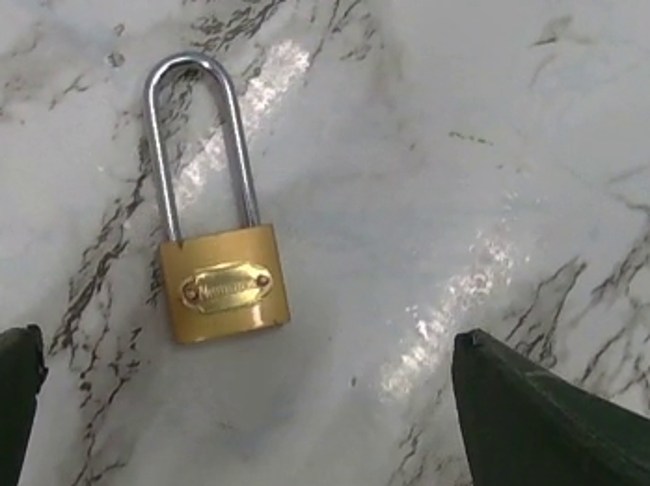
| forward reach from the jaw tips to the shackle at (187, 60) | 8 centimetres |
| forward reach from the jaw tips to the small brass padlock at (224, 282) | 3 centimetres |
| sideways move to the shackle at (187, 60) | left 2 centimetres |
